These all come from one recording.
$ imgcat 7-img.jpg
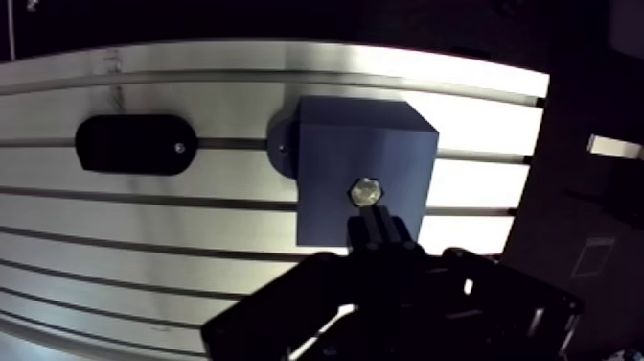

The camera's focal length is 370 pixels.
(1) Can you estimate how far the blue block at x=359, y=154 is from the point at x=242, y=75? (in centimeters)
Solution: roughly 10.9 cm
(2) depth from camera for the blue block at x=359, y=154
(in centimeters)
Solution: About 19.0 cm from the camera.
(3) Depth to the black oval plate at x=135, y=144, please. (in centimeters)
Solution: I'd estimate 25.0 cm.
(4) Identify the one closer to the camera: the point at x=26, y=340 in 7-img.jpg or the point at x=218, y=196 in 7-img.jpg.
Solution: The point at x=218, y=196 in 7-img.jpg is closest.
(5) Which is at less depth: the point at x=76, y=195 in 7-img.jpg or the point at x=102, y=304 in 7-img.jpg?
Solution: It looks like the point at x=76, y=195 in 7-img.jpg is nearer.
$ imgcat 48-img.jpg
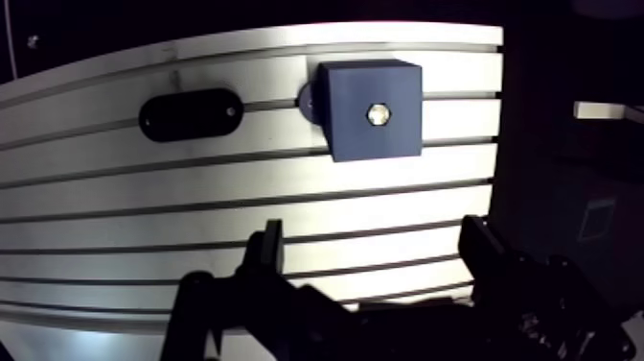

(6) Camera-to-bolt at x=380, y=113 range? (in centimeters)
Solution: It's about 27.9 cm away.
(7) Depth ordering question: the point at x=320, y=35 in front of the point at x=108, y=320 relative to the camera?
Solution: Yes.
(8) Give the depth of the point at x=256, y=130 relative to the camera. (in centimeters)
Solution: Looks like 35.0 cm.
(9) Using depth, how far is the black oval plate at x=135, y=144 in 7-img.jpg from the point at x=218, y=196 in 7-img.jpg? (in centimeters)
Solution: That's roughly 7.6 cm.
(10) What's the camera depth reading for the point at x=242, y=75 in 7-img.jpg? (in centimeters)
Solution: Depth: 24.6 cm.
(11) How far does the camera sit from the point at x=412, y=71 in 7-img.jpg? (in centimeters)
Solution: It's 23.9 cm away.
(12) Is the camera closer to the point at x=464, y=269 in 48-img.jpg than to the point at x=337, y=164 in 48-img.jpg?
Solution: No.
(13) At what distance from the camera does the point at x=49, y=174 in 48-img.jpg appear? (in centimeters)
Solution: 35.1 cm.
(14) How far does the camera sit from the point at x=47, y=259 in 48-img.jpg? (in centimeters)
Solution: It's about 39.9 cm away.
